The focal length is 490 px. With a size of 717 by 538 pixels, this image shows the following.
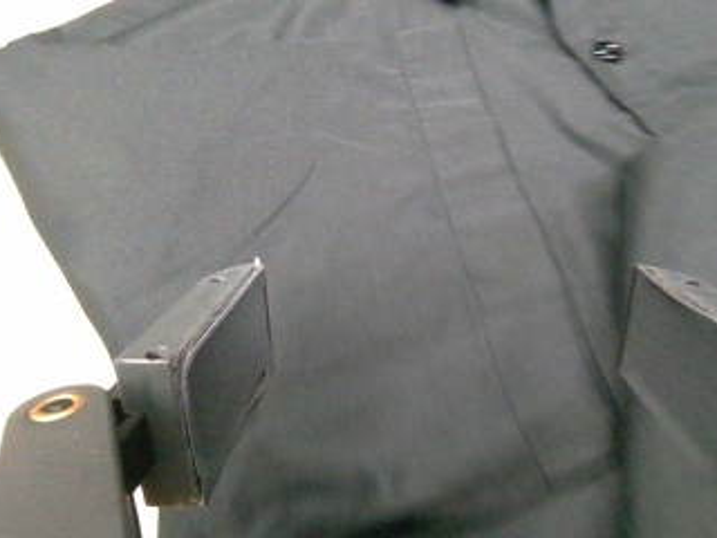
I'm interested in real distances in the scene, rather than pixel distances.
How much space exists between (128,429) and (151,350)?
1.1cm

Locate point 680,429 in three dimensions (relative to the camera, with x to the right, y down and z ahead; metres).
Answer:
(0.056, 0.028, 0.080)

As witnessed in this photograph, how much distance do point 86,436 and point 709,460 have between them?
0.297 feet

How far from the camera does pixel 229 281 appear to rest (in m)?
0.096

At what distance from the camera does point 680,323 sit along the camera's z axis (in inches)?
3.14

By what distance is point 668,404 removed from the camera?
3.26 inches

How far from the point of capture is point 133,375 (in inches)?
2.73

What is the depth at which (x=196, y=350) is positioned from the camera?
7.4 cm

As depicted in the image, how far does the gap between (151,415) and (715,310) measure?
88mm

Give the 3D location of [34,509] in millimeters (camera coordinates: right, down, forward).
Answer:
(-32, 24, 52)

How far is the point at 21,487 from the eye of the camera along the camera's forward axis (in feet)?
0.179

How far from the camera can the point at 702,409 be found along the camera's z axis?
0.074 metres

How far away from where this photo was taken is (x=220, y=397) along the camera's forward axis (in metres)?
0.082

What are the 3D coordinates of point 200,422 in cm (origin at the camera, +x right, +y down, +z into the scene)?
(-2.4, 2.3, 7.5)

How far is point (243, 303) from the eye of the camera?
92 mm
